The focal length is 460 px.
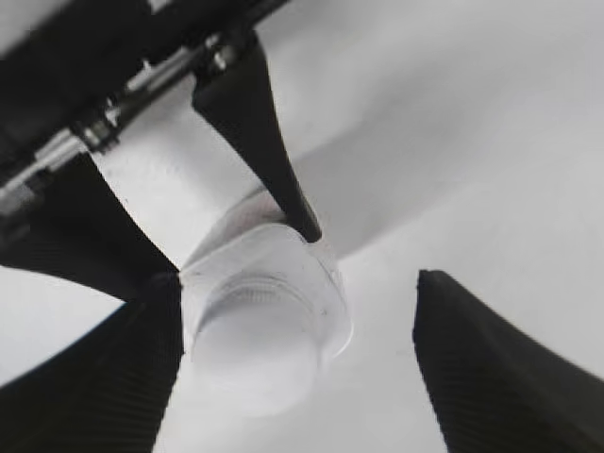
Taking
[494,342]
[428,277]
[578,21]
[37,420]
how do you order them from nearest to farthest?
[37,420]
[494,342]
[428,277]
[578,21]

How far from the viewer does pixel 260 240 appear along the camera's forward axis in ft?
0.52

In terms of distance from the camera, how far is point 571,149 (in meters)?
0.24

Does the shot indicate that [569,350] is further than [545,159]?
Yes

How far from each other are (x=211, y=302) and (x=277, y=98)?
0.429 feet

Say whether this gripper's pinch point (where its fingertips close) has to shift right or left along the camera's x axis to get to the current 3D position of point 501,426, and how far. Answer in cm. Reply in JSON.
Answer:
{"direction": "right", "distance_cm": 3.3}

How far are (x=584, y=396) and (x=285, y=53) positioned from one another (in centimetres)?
20.4

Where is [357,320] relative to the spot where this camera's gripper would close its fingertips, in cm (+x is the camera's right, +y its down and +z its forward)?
(3.2, 3.9, 14.7)

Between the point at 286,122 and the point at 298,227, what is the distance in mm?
97

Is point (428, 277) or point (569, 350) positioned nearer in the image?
point (428, 277)

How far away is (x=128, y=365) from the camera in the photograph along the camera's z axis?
0.287 ft

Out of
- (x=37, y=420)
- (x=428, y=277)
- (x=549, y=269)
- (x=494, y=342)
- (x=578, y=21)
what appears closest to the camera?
(x=37, y=420)

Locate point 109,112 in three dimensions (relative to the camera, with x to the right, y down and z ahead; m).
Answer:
(-0.049, -0.025, 0.119)

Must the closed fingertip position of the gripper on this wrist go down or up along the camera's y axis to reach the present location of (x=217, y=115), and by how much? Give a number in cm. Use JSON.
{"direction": "up", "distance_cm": 5.1}

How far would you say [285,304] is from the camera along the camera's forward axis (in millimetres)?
137

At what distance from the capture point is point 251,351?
135mm

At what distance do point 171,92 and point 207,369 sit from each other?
152 millimetres

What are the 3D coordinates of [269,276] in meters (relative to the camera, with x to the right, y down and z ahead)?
(-0.011, 0.022, 0.150)

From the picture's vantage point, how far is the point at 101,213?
0.16 meters

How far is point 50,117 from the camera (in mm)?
110

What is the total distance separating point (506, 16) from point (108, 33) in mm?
194

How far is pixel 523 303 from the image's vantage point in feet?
0.86

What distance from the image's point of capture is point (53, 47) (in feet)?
0.34

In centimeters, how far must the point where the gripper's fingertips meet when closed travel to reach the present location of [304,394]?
3.4

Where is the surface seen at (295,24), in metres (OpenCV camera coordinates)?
(-0.004, -0.092, 0.231)

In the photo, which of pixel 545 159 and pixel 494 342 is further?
pixel 545 159

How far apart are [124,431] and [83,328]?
21.3 centimetres
